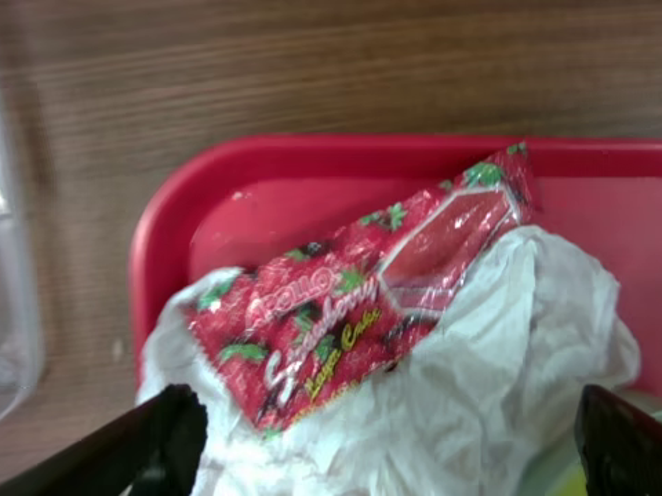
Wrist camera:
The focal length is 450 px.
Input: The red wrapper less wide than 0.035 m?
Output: nope
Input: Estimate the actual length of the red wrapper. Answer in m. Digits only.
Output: 0.132
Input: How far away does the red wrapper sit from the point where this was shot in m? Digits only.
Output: 0.160
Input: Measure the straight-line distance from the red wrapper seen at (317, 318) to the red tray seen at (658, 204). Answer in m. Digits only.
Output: 0.149
